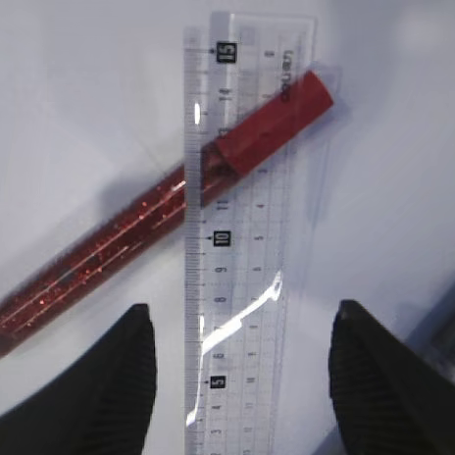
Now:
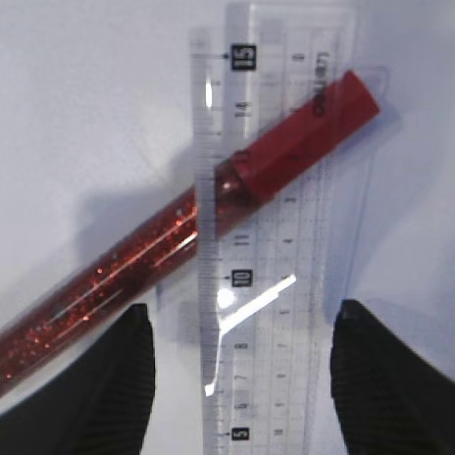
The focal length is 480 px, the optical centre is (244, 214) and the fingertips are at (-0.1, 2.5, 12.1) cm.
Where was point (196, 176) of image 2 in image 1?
[185, 149]
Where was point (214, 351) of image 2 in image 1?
[196, 304]
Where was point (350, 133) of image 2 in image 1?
[311, 119]
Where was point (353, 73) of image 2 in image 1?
[312, 72]
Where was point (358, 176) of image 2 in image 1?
[318, 158]
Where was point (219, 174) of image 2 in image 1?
[205, 147]
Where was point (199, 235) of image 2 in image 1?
[187, 202]
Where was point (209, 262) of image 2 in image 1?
[194, 224]
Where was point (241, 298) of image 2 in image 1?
[221, 256]
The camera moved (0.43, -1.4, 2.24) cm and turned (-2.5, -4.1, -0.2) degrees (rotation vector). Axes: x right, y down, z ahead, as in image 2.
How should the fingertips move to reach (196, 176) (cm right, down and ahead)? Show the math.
Same point in image 1: (185, 149)
Lens distortion: small
With the camera's turn undone = (185, 149) rotated by (2.5, 4.1, 0.2) degrees = (220, 128)
Disparity in y = 128 - 176 = -48 px
Pixels from centre = 128 - 214 = -86 px
Depth = (focal length · move down - pixels from centre · move ahead) / disparity = (480 · (-1.4) - (-86) · 2.24) / (-48) = (-672 - (-192.64)) / (-48) = -479.36 / (-48) = 10.0 cm
Right of the camera = (x - centre x) · depth / focal length = (196 - 244) · 10.0 / 480 = -1.0 cm
Down from the camera = (y - centre y) · depth / focal length = (176 - 214) · 10.0 / 480 = -0.8 cm
Offset = (right, down, depth) - fingertips = (-1.0, -0.8, 10.0) - (-0.1, 2.5, 12.1) = (-0.9, -3.3, -2.1) cm
If I closed now, would that point be between the fingertips? no
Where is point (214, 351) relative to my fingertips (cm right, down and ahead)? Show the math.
Same point in image 1: (196, 304)
Lens distortion: small
With the camera's turn undone = (196, 304) rotated by (2.5, 4.1, 0.2) degrees = (230, 282)
Disparity in y = 282 - 351 = -69 px
Pixels from centre = 282 - 214 = 68 px
Depth = (focal length · move down - pixels from centre · move ahead) / disparity = (480 · (-1.4) - 68 · 2.24) / (-69) = (-672 - 152.32) / (-69) = -824.32 / (-69) = 11.9 cm
Right of the camera = (x - centre x) · depth / focal length = (214 - 244) · 11.9 / 480 = -0.7 cm
Down from the camera = (y - centre y) · depth / focal length = (351 - 214) · 11.9 / 480 = 3.4 cm
Offset = (right, down, depth) - fingertips = (-0.7, 3.4, 11.9) - (-0.1, 2.5, 12.1) = (-0.6, 0.9, -0.2) cm
If I closed now, would that point be between the fingertips? yes
